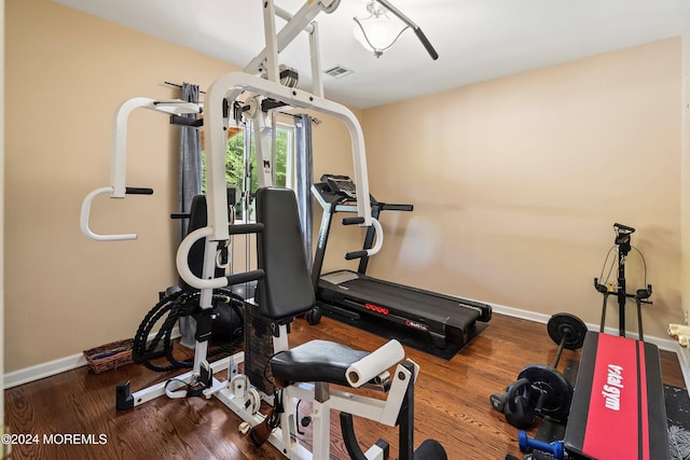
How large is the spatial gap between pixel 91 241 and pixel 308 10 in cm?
224

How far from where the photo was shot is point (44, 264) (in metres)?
2.26

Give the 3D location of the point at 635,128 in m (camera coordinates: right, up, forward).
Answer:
(2.43, 0.85, 2.78)

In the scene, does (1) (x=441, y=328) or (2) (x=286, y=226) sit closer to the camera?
(2) (x=286, y=226)

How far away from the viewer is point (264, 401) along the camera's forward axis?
6.52 feet

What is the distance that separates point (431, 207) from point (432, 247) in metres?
0.48

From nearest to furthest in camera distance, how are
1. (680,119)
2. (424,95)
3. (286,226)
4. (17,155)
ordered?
1. (286,226)
2. (17,155)
3. (680,119)
4. (424,95)

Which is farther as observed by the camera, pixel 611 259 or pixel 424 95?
pixel 424 95

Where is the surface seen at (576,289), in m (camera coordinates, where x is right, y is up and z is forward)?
(2.15, -0.55, 3.08)

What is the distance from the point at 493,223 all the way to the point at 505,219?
0.13 m

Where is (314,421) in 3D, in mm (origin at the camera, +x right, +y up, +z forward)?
(-121, -756, 1310)

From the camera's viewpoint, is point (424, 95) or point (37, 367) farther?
point (424, 95)

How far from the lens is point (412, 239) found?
419 centimetres

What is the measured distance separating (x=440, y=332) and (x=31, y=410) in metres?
2.67

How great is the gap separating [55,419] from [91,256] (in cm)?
108

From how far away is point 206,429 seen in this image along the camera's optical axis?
1.79 meters

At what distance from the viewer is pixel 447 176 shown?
388cm

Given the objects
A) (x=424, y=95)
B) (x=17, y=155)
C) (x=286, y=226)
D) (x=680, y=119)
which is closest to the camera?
(x=286, y=226)

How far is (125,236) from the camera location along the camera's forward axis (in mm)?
1954

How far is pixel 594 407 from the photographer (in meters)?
1.45

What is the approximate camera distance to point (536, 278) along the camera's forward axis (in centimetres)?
330

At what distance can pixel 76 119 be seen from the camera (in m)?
2.34

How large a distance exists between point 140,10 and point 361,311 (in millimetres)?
2944
